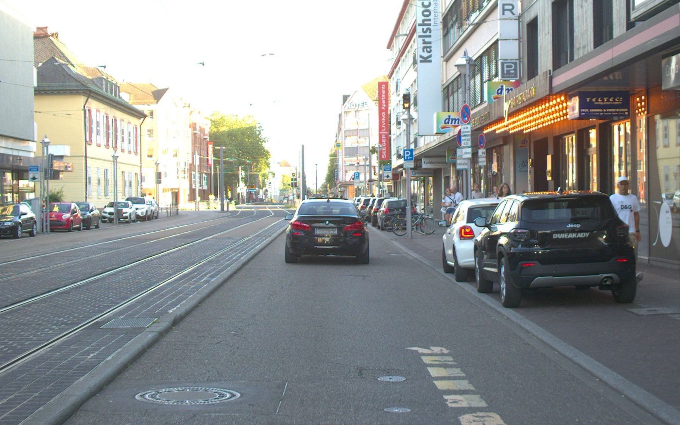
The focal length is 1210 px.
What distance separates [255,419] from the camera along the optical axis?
8.36 meters

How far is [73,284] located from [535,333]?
9.24 m

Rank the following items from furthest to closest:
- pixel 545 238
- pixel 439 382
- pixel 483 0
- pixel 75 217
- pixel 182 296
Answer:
pixel 75 217, pixel 483 0, pixel 182 296, pixel 545 238, pixel 439 382

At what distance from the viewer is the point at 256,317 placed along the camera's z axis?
612 inches

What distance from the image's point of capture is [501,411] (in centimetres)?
876

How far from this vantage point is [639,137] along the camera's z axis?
2648 cm

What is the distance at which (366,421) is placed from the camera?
27.8 feet

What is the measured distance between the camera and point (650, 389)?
9633 millimetres

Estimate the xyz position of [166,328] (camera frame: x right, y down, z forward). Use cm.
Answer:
(-184, 129, 1307)

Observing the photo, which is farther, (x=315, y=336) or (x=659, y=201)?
(x=659, y=201)

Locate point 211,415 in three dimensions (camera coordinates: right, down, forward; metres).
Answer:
(-0.88, 1.44, 8.51)

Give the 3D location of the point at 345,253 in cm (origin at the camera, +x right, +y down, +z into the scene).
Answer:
(16, 95, 2595)

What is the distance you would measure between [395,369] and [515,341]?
8.58ft

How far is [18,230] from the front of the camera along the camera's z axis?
49.5 meters

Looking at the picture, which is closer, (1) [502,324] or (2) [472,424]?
(2) [472,424]

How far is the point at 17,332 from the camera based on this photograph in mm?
13043

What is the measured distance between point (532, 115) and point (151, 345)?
791 inches

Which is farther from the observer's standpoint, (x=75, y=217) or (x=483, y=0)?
(x=75, y=217)

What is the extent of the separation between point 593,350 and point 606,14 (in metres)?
17.0

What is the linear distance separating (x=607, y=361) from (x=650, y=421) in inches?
111

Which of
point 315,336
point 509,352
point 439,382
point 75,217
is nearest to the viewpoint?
point 439,382

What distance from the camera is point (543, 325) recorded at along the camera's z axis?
568 inches

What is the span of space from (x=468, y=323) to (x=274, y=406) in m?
6.33
